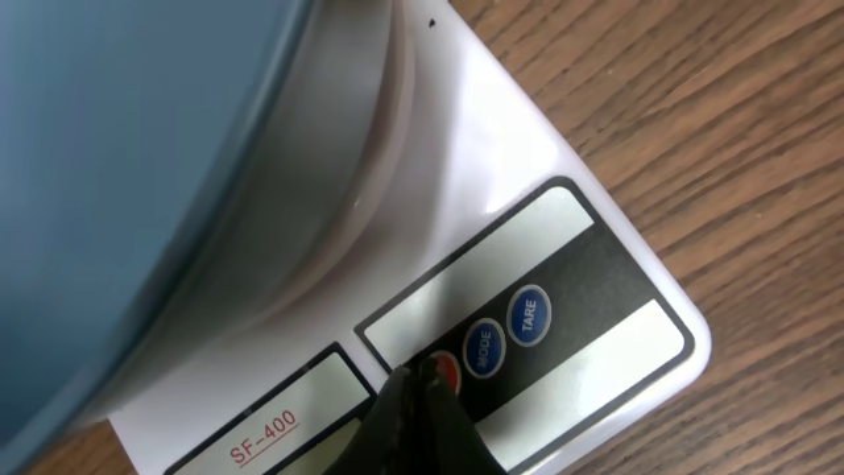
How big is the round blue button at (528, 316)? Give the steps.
Physical span ≈ 1.6 cm
Endpoints: (528, 285), (528, 346)
Span in the image = 346 − 285 = 61 px
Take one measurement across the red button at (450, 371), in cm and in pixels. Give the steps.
Physical span ≈ 1.2 cm
Endpoints: (440, 351), (460, 391)
Span in the image = √((460 − 440)² + (391 − 351)²) = 45 px
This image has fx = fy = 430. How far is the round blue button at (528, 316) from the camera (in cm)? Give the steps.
Distance = focal length × physical span ÷ span in the image = 430 × 1.6 ÷ 61 = 11.3 cm
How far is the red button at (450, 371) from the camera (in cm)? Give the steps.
Distance = focal length × physical span ÷ span in the image = 430 × 1.2 ÷ 45 = 11.5 cm
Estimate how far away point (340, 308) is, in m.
0.115
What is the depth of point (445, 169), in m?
0.112
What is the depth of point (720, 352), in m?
0.118
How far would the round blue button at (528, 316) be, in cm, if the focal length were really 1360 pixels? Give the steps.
Distance = focal length × physical span ÷ span in the image = 1360 × 1.6 ÷ 61 = 35.7 cm
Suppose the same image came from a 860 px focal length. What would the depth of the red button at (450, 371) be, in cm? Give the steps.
Distance = focal length × physical span ÷ span in the image = 860 × 1.2 ÷ 45 = 22.9 cm
